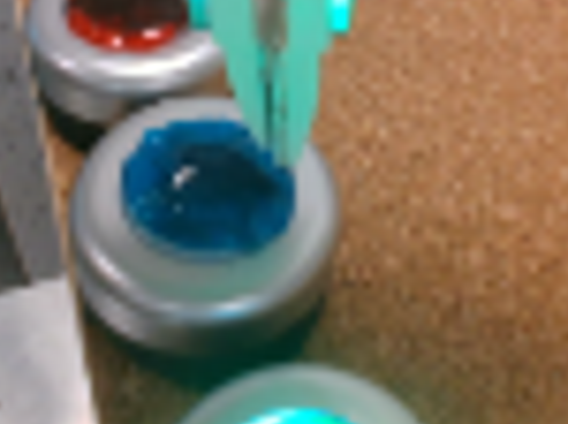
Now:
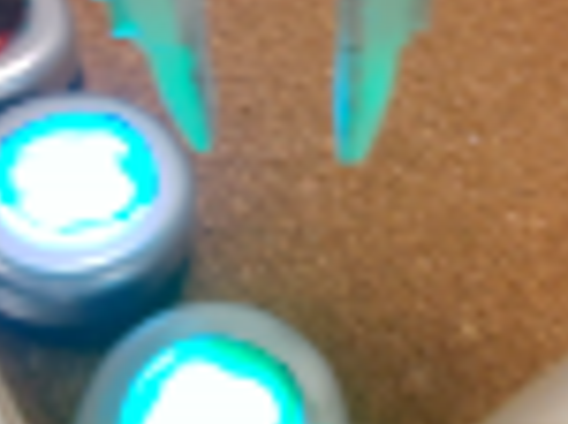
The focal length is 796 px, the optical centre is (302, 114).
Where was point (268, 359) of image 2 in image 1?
out of view
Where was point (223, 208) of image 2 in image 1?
[371, 261]
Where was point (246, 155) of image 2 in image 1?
[408, 206]
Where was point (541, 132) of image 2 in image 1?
out of view
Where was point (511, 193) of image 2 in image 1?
out of view
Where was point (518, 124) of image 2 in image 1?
out of view
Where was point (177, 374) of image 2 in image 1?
out of view
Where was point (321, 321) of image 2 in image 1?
out of view
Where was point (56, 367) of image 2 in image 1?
[152, 399]
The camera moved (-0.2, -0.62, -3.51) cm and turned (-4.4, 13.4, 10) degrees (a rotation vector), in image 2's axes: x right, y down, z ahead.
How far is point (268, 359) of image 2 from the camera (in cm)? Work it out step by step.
Same point in image 1: out of view, so can't triangulate
Depth ≈ 20.0 cm
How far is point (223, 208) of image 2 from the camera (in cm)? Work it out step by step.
Same point in image 1: (371, 261)
Lens distortion: small
With the camera's turn undone = (371, 261) rotated by (4.4, -13.4, -10) degrees = (204, 201)
Shift in x = 204 - 223 = -19 px
Pixels from centre = 204 - 302 = -98 px
Depth = (focal length · move right - pixels from centre · move ahead) / shift = (796 · (-0.2) - (-98) · (-3.51)) / (-19) = (-159.2 - 343.98) / (-19) = -503.18 / (-19) = 26.5 cm
